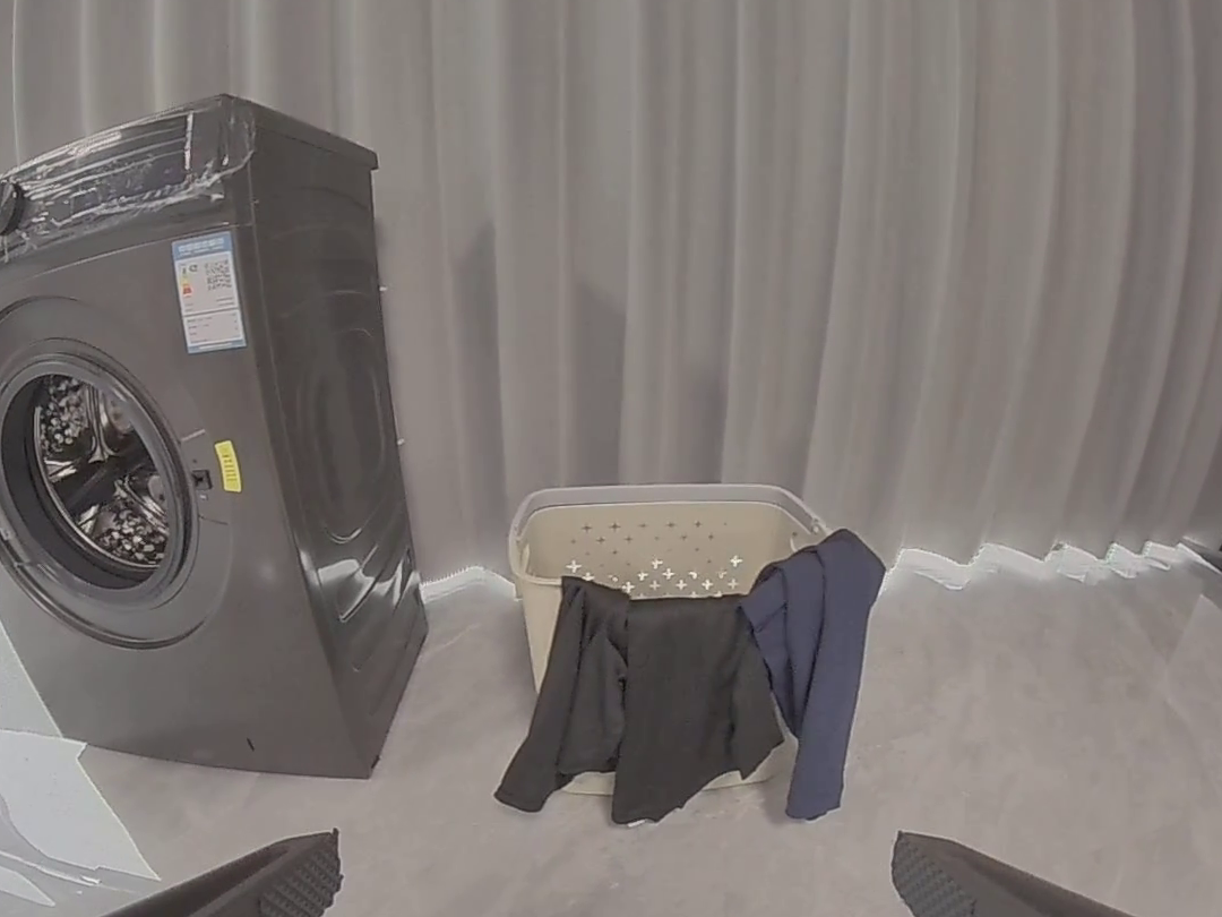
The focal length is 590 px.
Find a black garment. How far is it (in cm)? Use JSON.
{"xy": [655, 693], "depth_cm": 62.8}
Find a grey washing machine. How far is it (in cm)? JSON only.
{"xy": [143, 325], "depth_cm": 48.9}
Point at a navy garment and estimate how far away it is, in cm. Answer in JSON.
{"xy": [807, 609], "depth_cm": 60.5}
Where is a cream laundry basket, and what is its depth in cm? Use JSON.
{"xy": [648, 542], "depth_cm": 87.4}
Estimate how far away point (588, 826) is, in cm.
73.9
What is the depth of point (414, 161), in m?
0.916
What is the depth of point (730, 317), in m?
1.019
